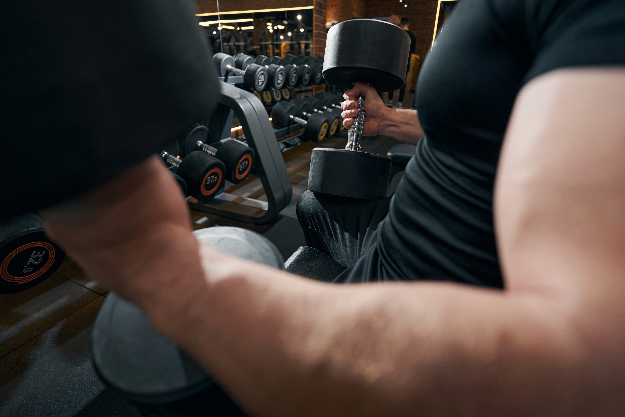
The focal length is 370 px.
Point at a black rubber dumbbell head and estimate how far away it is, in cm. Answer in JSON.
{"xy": [366, 54], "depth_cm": 77.9}
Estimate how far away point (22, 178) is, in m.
0.31
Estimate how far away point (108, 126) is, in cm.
31.2
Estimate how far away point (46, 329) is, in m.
0.97
